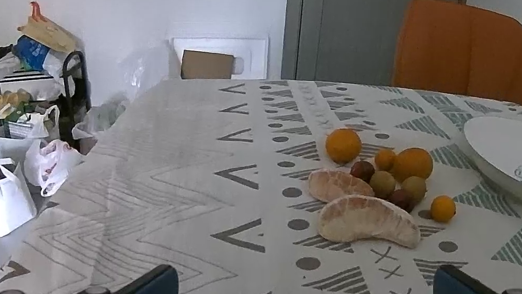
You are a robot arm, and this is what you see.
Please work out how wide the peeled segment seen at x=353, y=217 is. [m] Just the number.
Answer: 0.035
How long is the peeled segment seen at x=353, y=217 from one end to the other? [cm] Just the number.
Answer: 8.1
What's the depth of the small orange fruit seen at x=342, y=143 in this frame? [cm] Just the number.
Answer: 40.7
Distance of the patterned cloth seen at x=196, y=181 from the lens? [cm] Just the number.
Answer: 35.8
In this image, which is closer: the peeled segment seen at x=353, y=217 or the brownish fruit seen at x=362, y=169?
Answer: peeled segment
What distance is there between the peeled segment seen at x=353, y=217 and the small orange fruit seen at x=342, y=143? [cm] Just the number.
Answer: 11.3
